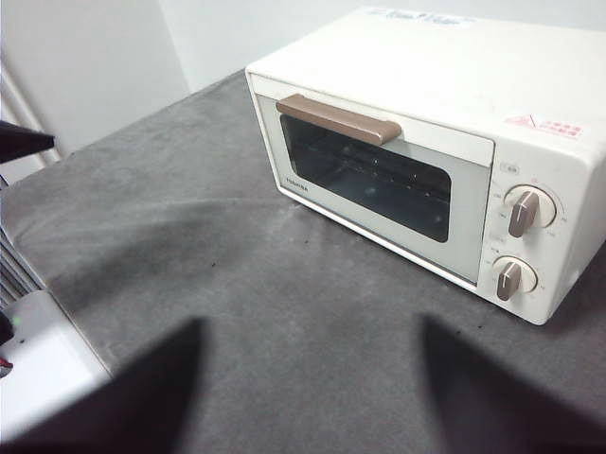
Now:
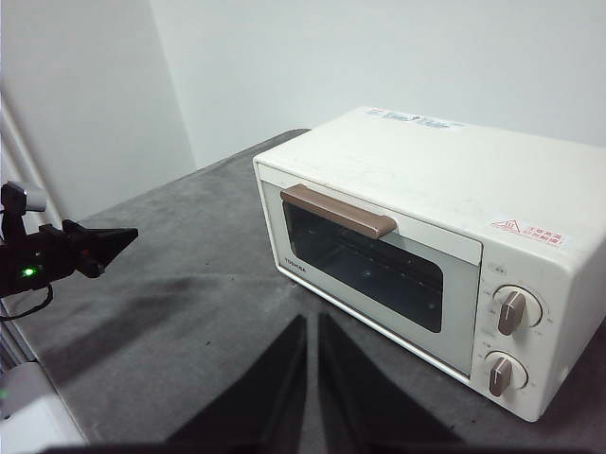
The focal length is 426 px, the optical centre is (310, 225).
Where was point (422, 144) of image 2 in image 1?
[430, 42]
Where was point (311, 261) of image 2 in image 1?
[312, 179]
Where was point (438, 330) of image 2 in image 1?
[445, 239]
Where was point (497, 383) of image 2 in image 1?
[505, 287]
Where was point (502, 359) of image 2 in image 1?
[511, 264]
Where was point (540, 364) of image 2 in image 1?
[551, 266]
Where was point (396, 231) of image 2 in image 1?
[401, 136]
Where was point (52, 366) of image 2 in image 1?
[61, 293]
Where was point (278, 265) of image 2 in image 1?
[280, 186]
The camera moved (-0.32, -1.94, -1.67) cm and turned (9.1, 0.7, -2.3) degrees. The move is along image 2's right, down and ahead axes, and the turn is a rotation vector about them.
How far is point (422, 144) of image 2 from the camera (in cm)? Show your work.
Match in image 1: (430, 42)
Lens distortion: small
Corrected for the turn = (430, 42) rotated by (-9.1, -0.7, 2.3) degrees = (424, 123)
Parallax in y = 123 - 144 = -21 px
Pixels from centre = 123 - 225 = -102 px
Depth = (focal length · move down - pixels from centre · move ahead) / parallax = (426 · (-1.94) - (-102) · (-1.67)) / (-21) = (-826.44 - 170.34) / (-21) = -996.78 / (-21) = 47.5 cm
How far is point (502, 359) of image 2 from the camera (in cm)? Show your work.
Match in image 1: (511, 264)
Lens distortion: small
Corrected for the turn = (511, 264) rotated by (-9.1, -0.7, 2.3) degrees = (507, 342)
Parallax in y = 342 - 359 = -17 px
Pixels from centre = 342 - 225 = 117 px
Depth = (focal length · move down - pixels from centre · move ahead) / parallax = (426 · (-1.94) - 117 · (-1.67)) / (-17) = (-826.44 - (-195.39)) / (-17) = -631.05 / (-17) = 37.1 cm
